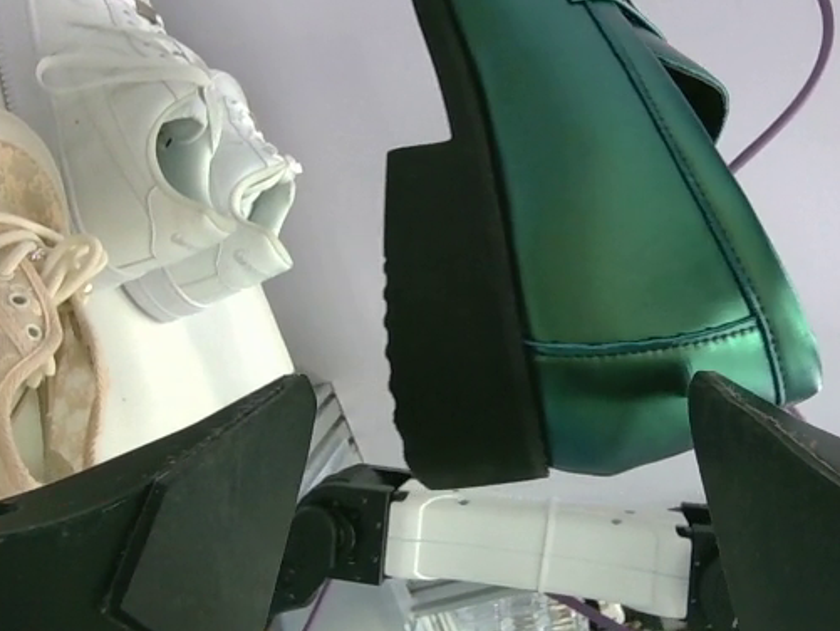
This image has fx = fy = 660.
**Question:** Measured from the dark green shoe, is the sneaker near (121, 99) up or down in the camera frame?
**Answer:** up

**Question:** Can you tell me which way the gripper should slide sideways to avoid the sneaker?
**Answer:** right

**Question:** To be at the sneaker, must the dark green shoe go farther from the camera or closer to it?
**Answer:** farther

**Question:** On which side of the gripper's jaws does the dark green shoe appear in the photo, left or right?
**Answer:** right

